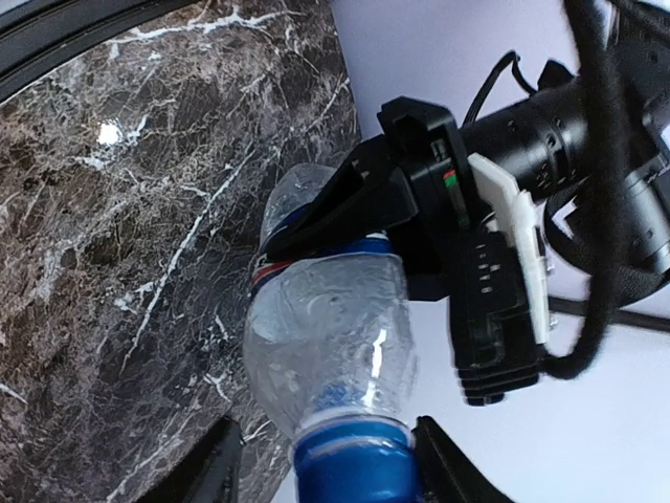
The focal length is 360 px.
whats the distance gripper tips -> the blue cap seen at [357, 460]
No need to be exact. From the end effector fingertips to the blue cap seen at [357, 460] it is 1 in.
